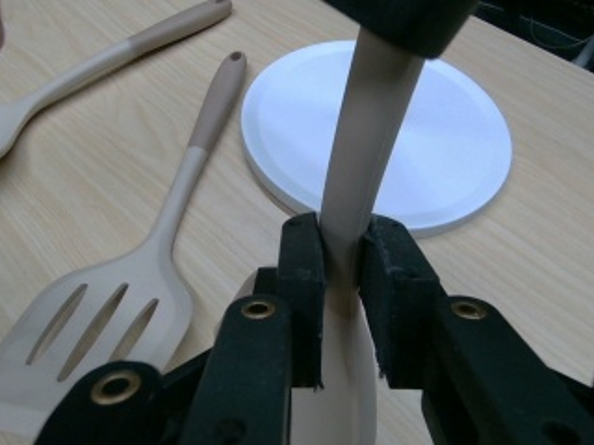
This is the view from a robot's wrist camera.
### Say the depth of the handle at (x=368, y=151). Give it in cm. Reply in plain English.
From the lens, the handle at (x=368, y=151) is about 7.3 cm away.

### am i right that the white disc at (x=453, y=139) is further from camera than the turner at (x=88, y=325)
Yes.

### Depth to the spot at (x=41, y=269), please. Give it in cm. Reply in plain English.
The spot at (x=41, y=269) has a depth from the camera of 24.2 cm.

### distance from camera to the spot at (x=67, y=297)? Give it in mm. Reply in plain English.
The spot at (x=67, y=297) is at a depth of 206 mm.

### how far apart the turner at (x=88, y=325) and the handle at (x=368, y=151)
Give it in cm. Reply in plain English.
The distance of the turner at (x=88, y=325) from the handle at (x=368, y=151) is about 17.7 cm.

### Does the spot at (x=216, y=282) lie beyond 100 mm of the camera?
Yes.

